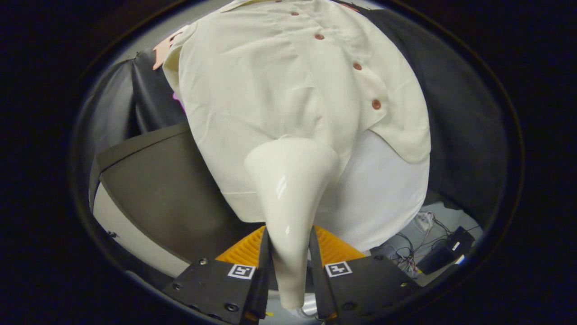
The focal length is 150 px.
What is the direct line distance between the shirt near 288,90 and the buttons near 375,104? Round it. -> Looks like 12 centimetres.
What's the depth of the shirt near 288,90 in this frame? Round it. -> Its depth is about 15 centimetres.
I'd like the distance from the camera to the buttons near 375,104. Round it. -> The camera is 16 centimetres from the buttons near 375,104.
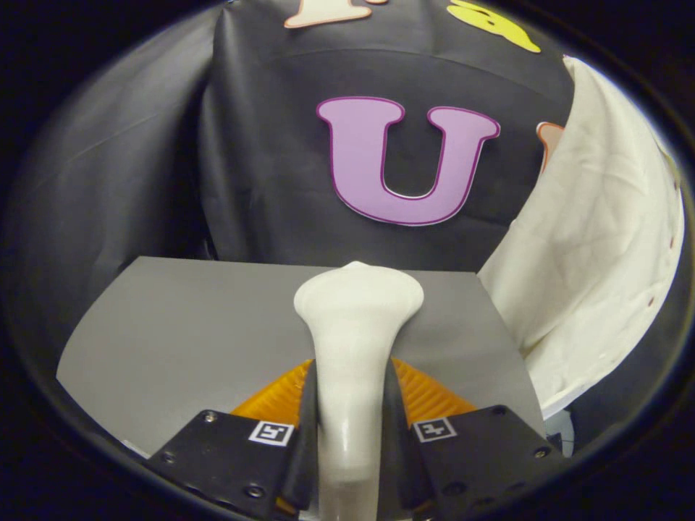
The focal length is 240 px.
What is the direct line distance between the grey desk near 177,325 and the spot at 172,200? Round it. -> Looks like 29 centimetres.
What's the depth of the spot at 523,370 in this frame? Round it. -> Its depth is about 16 centimetres.
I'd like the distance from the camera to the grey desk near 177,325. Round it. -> The camera is 19 centimetres from the grey desk near 177,325.
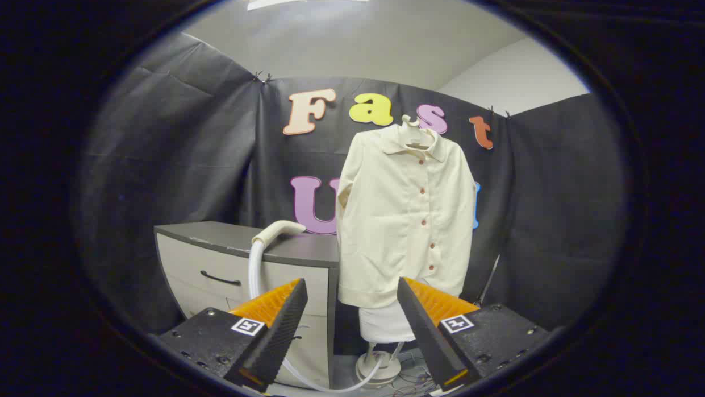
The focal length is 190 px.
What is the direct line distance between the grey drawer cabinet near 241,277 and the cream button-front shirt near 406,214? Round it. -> Looks like 45 centimetres.
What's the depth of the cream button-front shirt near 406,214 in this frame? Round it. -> Its depth is about 48 centimetres.
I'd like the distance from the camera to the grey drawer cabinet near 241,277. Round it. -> The camera is 31 centimetres from the grey drawer cabinet near 241,277.
